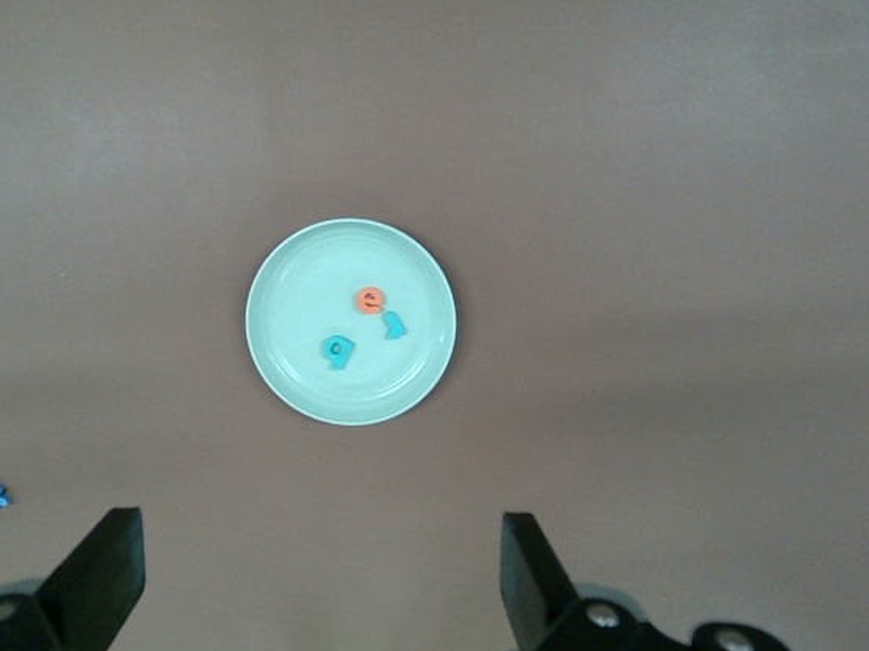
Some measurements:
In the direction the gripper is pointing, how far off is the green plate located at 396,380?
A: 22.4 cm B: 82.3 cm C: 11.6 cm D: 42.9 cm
D
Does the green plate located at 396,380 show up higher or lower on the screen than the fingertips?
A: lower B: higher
B
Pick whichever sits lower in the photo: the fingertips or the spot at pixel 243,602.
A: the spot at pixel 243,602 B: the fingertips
A
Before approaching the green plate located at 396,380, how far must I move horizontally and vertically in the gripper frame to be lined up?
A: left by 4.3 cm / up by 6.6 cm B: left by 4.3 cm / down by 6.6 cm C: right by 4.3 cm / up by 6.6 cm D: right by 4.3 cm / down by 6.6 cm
D
